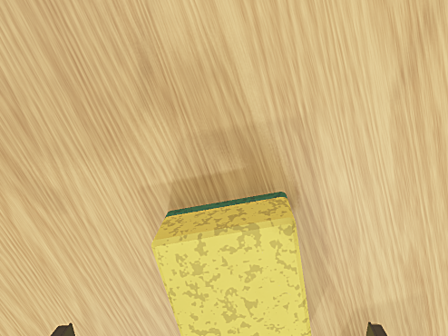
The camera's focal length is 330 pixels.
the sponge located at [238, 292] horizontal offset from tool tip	right by 0.005 meters
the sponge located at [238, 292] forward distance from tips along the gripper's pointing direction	0.029 meters
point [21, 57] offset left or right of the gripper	left by 0.085 meters
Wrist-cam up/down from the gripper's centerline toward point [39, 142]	up
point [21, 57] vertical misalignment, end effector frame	up by 0.090 meters
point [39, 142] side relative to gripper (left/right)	left
